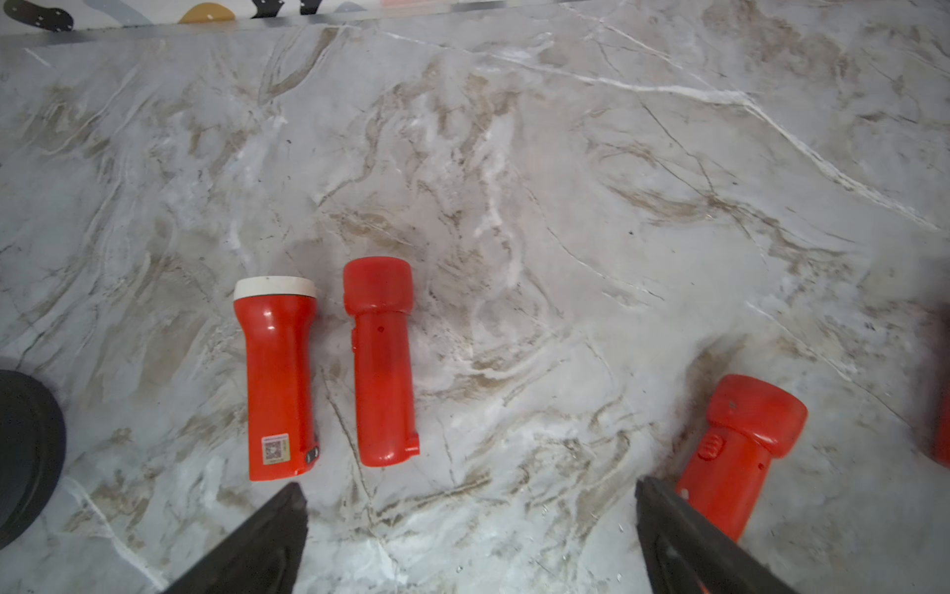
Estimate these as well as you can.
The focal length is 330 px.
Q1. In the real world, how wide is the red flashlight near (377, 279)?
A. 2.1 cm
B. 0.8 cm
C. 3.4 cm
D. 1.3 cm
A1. C

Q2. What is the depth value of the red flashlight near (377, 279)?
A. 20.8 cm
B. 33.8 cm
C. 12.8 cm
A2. A

